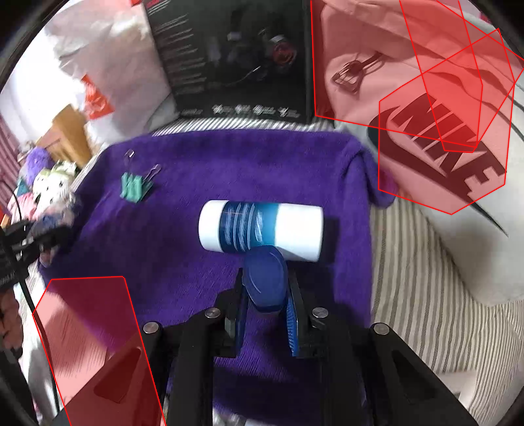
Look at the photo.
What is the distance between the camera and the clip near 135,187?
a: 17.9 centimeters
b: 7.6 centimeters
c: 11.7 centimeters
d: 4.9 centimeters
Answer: a
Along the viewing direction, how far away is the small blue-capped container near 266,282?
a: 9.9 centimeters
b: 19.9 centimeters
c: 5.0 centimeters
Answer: a
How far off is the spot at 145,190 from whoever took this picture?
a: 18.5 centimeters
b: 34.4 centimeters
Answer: a
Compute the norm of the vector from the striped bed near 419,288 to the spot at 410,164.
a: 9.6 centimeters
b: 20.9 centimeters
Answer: a
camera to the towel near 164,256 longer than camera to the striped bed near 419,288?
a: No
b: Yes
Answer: b
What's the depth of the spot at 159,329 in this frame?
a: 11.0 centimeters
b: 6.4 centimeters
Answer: b
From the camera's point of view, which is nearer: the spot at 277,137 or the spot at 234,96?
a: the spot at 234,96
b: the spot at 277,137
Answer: b
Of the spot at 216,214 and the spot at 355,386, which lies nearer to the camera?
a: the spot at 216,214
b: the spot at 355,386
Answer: b
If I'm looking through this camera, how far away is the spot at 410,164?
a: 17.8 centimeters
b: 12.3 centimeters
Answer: b
